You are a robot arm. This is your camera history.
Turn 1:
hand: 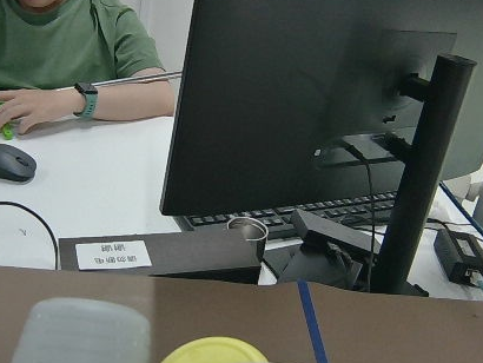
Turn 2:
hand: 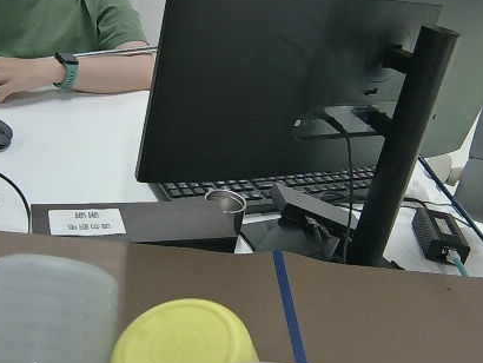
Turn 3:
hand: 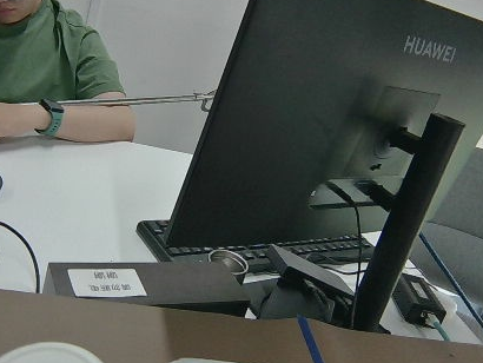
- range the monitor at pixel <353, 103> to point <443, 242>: 1170 mm
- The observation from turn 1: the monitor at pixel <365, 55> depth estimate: 577 mm
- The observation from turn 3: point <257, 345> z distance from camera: 529 mm
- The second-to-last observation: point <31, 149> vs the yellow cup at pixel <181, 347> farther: Point <31, 149>
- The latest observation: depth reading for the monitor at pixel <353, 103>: 608 mm
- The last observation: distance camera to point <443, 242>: 1646 mm
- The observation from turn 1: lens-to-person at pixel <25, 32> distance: 1175 mm
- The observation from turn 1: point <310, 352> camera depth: 483 mm
